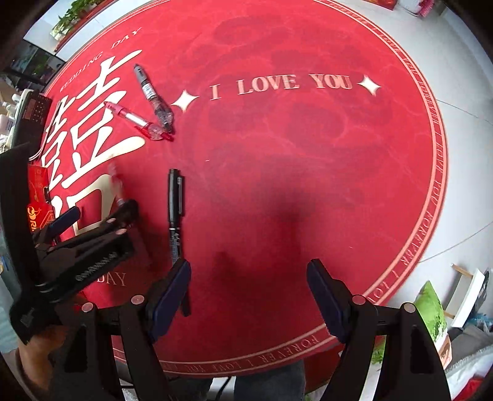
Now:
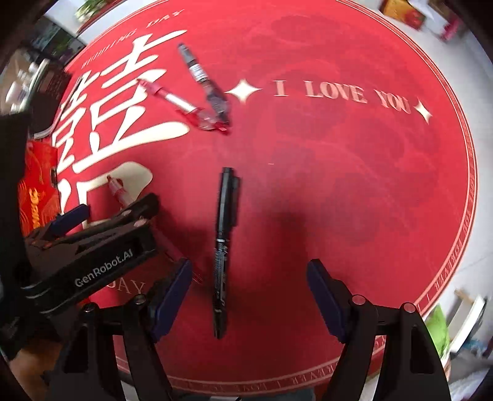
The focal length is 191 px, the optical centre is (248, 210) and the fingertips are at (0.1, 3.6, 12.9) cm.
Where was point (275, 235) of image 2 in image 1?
[216, 220]
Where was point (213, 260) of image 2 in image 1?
[169, 246]
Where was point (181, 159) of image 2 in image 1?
[141, 167]
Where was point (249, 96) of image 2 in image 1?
[189, 104]
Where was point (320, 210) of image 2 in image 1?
[252, 195]
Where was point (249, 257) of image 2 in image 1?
[198, 240]
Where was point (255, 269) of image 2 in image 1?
[204, 251]
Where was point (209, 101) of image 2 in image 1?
[157, 115]
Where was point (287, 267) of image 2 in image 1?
[231, 247]
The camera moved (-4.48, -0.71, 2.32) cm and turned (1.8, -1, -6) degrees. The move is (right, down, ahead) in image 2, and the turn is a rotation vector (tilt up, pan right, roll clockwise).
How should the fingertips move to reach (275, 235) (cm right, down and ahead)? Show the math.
In image 1: (216, 220)
Lens distortion: small
Corrected for the turn = (216, 220) rotated by (-1.8, 1, 6) degrees = (218, 223)
Parallax in x = 218 - 275 = -57 px
Pixels from centre = 218 - 248 = -30 px
Depth = (focal length * move right - pixels from centre * move ahead) / parallax = (191 * (-4.48) - (-30) * 2.32) / (-57) = (-855.68 - (-69.6)) / (-57) = -786.08 / (-57) = 13.8 cm
Right of the camera = (x - centre x) * depth / focal length = (275 - 248) * 13.8 / 191 = 2.0 cm
Down from the camera = (y - centre y) * depth / focal length = (235 - 210) * 13.8 / 191 = 1.8 cm
Offset = (right, down, depth) - fingertips = (2.0, 1.8, 13.8) - (0.1, 3.6, 12.9) = (1.9, -1.8, 0.9) cm
If I closed now, would that point be between the fingertips? maybe
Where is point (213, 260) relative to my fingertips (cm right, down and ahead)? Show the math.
In image 1: (169, 246)
Lens distortion: too large to triangulate
Depth ≈ 14.2 cm
Right of the camera = (x - centre x) * depth / focal length = (213 - 248) * 14.2 / 191 = -2.6 cm
Down from the camera = (y - centre y) * depth / focal length = (260 - 210) * 14.2 / 191 = 3.7 cm
Offset = (right, down, depth) - fingertips = (-2.6, 3.7, 14.2) - (0.1, 3.6, 12.9) = (-2.7, 0.1, 1.3) cm
If I closed now, would that point be between the fingertips? maybe
